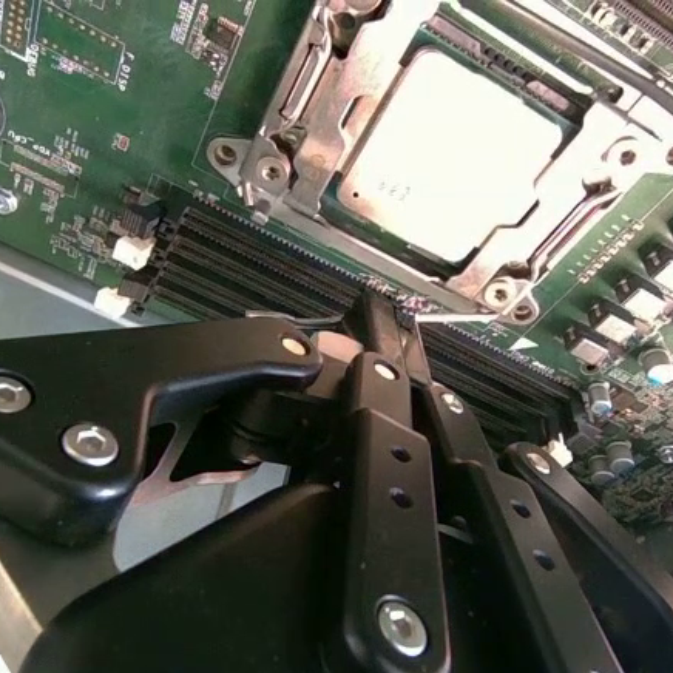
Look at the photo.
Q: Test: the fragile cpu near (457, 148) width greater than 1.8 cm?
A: yes
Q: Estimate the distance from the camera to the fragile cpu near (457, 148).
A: 14.0 cm
